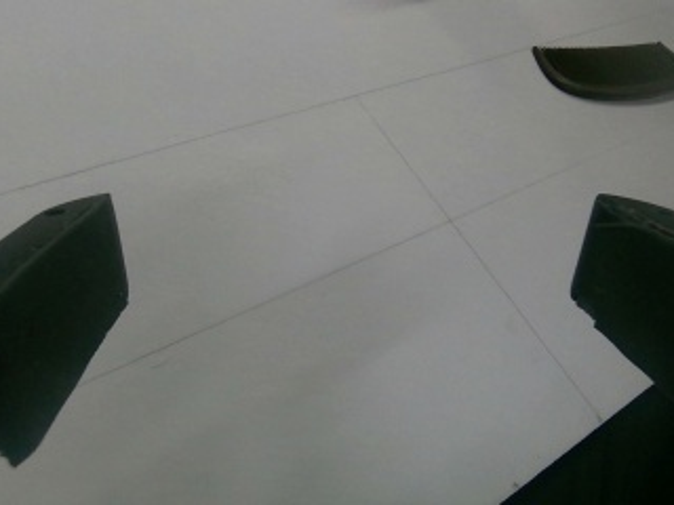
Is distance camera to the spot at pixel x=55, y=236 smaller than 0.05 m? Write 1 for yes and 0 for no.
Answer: 0
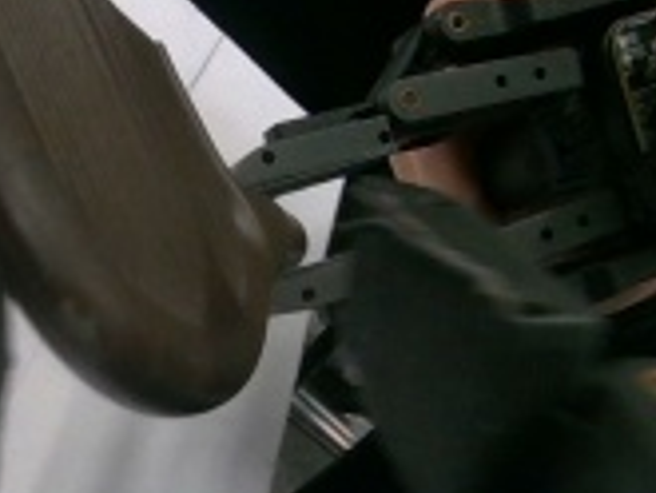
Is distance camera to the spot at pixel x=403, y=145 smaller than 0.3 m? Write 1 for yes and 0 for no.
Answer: 1
